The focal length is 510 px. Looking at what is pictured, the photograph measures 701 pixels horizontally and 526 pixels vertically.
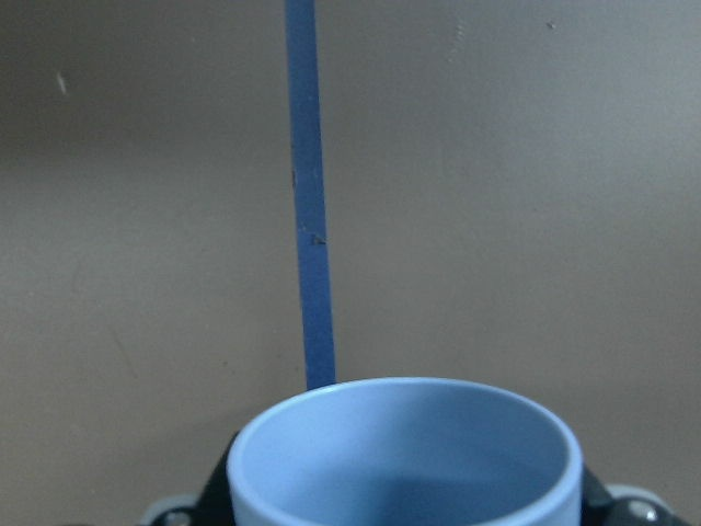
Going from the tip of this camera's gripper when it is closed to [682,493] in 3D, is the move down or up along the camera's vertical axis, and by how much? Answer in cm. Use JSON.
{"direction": "down", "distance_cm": 3.0}

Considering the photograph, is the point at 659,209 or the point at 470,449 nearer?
the point at 470,449

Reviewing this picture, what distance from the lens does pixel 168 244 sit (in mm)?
161

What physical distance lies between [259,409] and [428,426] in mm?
56

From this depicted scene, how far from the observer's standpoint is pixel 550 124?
185mm

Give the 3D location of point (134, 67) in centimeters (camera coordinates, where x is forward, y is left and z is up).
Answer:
(16.0, 6.9, 6.2)

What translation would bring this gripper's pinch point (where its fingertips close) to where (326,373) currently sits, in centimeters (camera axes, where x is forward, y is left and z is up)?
(0.9, 2.1, 2.2)

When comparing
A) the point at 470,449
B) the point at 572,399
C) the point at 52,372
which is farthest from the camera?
the point at 572,399

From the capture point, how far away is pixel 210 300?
0.536 feet

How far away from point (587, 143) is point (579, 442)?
0.361 feet

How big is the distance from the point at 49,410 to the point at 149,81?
10.6 cm

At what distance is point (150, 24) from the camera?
0.161 meters

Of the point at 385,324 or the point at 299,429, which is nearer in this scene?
the point at 299,429

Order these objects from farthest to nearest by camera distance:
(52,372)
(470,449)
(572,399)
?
(572,399)
(52,372)
(470,449)

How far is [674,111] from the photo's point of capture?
0.637 ft

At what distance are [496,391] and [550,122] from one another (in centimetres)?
9.9

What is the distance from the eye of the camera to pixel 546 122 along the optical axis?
18.4 centimetres

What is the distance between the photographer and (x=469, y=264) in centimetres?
17.9

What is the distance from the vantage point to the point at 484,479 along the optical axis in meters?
0.120

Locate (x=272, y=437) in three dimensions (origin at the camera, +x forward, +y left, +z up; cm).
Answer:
(13.9, 2.2, -4.7)

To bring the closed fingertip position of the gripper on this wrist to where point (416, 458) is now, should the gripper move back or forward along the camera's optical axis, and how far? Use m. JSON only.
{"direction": "back", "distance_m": 0.019}

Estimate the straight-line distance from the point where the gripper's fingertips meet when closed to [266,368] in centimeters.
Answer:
4.7

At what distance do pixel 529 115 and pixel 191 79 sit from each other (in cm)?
11.8

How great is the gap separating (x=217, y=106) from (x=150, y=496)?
0.413 feet

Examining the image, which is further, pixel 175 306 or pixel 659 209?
pixel 659 209

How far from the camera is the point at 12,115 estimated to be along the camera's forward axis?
0.504 ft

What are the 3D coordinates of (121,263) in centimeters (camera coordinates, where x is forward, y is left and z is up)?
(15.9, 7.2, 0.0)
